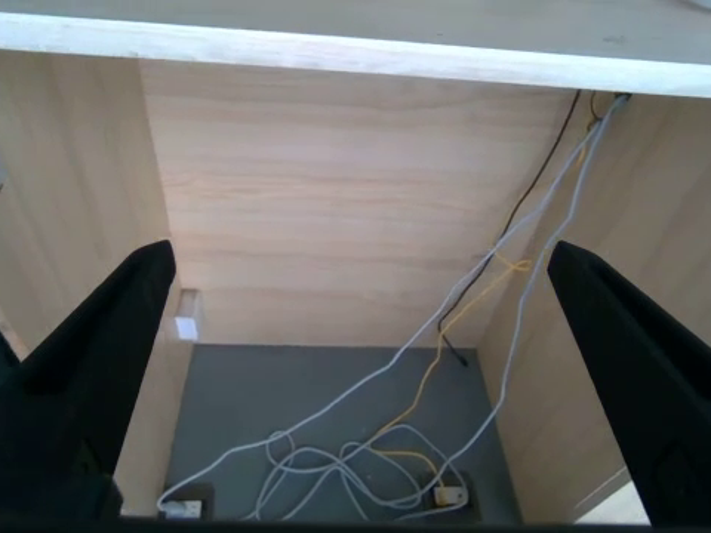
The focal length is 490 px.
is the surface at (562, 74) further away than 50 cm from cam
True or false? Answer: False
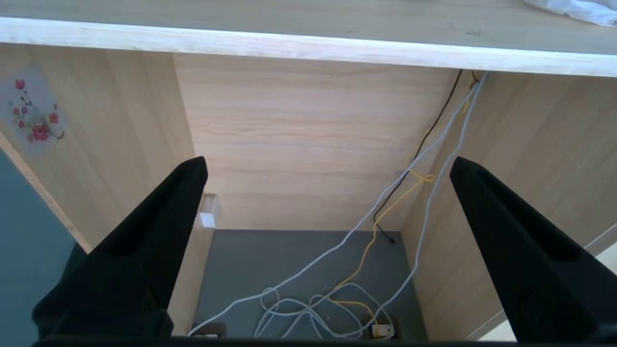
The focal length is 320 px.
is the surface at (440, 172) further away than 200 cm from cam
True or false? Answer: False
